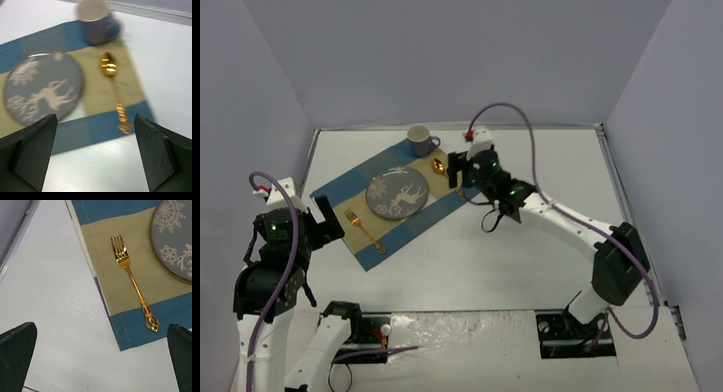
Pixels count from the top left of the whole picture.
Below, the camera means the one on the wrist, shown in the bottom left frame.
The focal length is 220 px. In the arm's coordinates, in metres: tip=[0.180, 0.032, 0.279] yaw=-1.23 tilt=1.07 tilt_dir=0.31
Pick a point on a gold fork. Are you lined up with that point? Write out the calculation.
Gold fork: pixel (132, 278)
Going straight down, the gripper lands at: (96, 338)
Gap right in the picture ≈ 0.066 m
Gap up in the picture ≈ 0.115 m
Picture right, in the arm's axes = (cos(yaw), sin(yaw)) = (cos(-1.23), sin(-1.23)) = (0.334, -0.942)
Picture up, in the arm's axes = (-sin(yaw), cos(yaw)) = (0.942, 0.334)
Move = gap right × picture right + gap up × picture up = 0.066 × (0.334, -0.942) + 0.115 × (0.942, 0.334) = (0.130, -0.024) m
New position = tip + move = (0.180, 0.032) + (0.130, -0.024) = (0.310, 0.008) m
Length of the move = √(0.130² + (-0.024)²) = 0.132 m
Lined up (within 0.02 m)? 0.132 ≥ 0.02, so no
